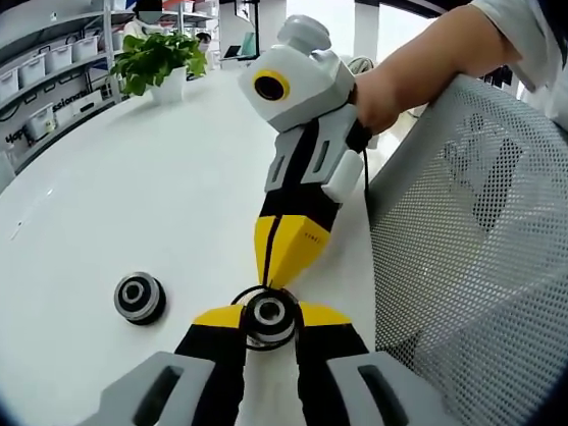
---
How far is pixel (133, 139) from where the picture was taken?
0.390 meters
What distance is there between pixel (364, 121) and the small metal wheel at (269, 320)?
0.171 meters
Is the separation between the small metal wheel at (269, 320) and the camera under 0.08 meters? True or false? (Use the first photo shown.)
False
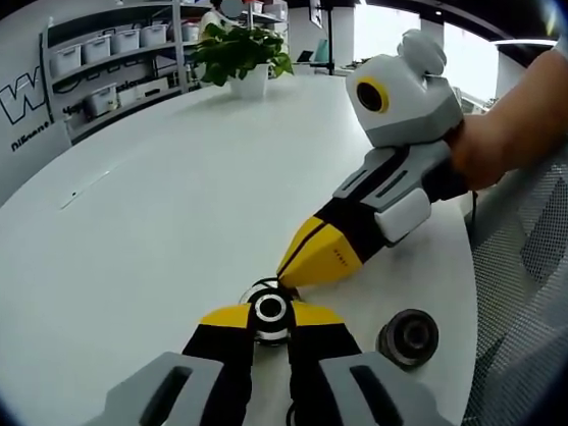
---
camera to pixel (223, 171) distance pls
0.286 meters
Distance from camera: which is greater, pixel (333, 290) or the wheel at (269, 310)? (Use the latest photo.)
Pixel (333, 290)
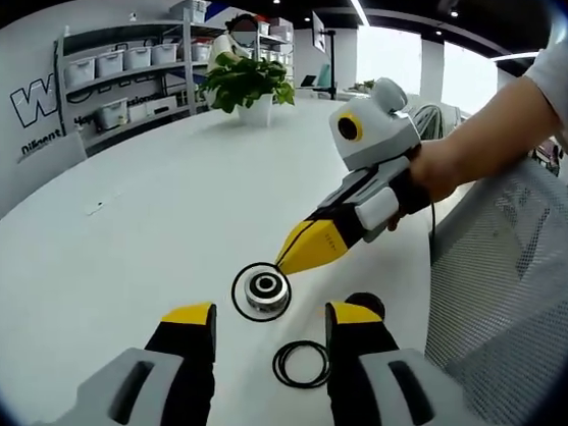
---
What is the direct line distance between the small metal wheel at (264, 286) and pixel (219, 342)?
0.069 meters
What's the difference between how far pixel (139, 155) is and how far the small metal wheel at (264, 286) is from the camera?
0.393 meters
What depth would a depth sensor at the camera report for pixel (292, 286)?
0.217 meters
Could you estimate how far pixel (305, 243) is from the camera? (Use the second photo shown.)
0.136 meters
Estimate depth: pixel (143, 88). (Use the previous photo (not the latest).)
1.699 meters
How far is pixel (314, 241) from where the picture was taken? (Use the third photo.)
0.145 meters
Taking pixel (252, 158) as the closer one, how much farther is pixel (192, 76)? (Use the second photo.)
1.728 meters
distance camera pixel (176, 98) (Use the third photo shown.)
2.236 meters
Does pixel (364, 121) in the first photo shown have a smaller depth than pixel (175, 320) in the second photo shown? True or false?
False
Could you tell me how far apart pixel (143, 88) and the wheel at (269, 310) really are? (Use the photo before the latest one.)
2.616 meters
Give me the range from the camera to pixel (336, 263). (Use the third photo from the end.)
0.178 meters
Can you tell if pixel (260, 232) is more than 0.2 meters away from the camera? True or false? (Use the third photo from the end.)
False
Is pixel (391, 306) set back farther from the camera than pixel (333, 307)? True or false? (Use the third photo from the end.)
True
